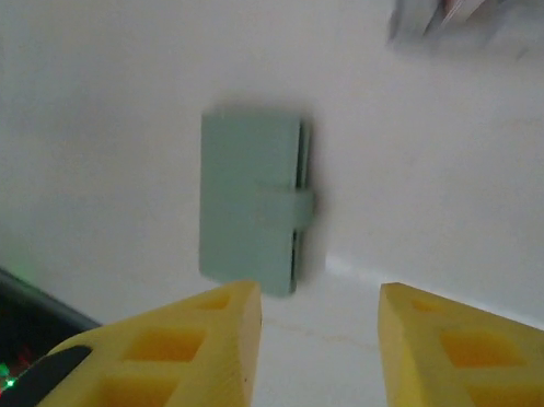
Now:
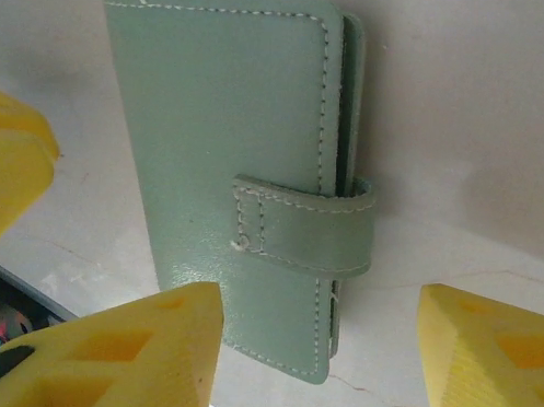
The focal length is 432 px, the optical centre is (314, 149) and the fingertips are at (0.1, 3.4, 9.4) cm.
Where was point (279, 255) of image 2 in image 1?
[272, 221]
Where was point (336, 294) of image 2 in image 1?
[296, 241]
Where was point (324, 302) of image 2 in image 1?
[286, 247]
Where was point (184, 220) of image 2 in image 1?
[226, 213]
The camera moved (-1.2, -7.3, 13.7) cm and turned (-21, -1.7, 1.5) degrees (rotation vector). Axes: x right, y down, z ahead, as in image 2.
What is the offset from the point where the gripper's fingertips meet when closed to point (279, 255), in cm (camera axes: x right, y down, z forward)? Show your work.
In image 1: (272, 221)
Lens distortion: small
Corrected for the turn = (272, 221) rotated by (21, 1.7, -1.5) degrees = (285, 62)
Parallax in y = 62 − 255 = -193 px
Pixels from centre = 62 − 149 = -87 px
Depth = (focal length × move down − pixels from centre × move ahead) ÷ parallax = (432 × (-7.3) − (-87) × 13.7) ÷ (-193) = (-3153.6 − (-1191.9)) ÷ (-193) = -1961.7 ÷ (-193) = 10.2 cm
Right of the camera = (x − centre x) × depth ÷ focal length = (279 − 314) × 10.2 ÷ 432 = -0.8 cm
Down from the camera = (y − centre y) × depth ÷ focal length = (255 − 149) × 10.2 ÷ 432 = 2.5 cm
Offset = (right, down, depth) − fingertips = (-0.8, 2.5, 10.2) − (0.1, 3.4, 9.4) = (-0.9, -0.9, 0.8) cm
Is that point where the fingertips would close? maybe
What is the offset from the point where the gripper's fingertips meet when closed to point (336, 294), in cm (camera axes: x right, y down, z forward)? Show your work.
In image 1: (296, 241)
Lens distortion: small
Corrected for the turn = (296, 241) rotated by (21, 1.7, -1.5) degrees = (309, 81)
Parallax in y = 81 − 294 = -213 px
Pixels from centre = 81 − 149 = -68 px
Depth = (focal length × move down − pixels from centre × move ahead) ÷ parallax = (432 × (-7.3) − (-68) × 13.7) ÷ (-213) = (-3153.6 − (-931.6)) ÷ (-213) = -2222 ÷ (-213) = 10.4 cm
Right of the camera = (x − centre x) × depth ÷ focal length = (336 − 314) × 10.4 ÷ 432 = 0.5 cm
Down from the camera = (y − centre y) × depth ÷ focal length = (294 − 149) × 10.4 ÷ 432 = 3.5 cm
Offset = (right, down, depth) − fingertips = (0.5, 3.5, 10.4) − (0.1, 3.4, 9.4) = (0.4, 0.1, 1.0) cm
Is that point where the fingertips would close? maybe
